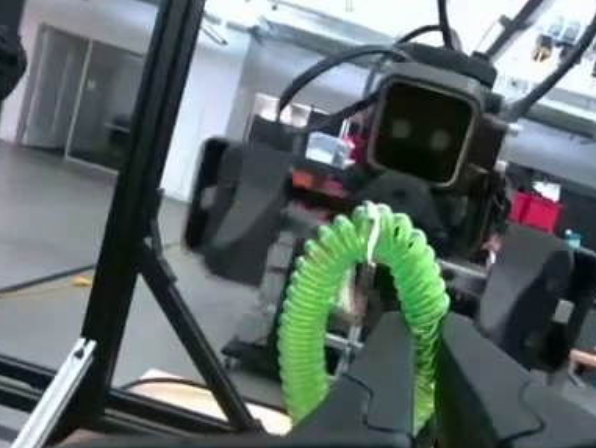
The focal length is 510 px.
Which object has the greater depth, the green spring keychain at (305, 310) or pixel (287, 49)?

Pixel (287, 49).

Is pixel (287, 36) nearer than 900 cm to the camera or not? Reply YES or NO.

YES.

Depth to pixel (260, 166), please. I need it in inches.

8.0 in.

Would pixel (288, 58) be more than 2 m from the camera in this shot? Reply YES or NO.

YES.

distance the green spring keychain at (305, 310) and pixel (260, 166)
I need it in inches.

4.3 in.

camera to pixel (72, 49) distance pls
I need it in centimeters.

527.0 cm.

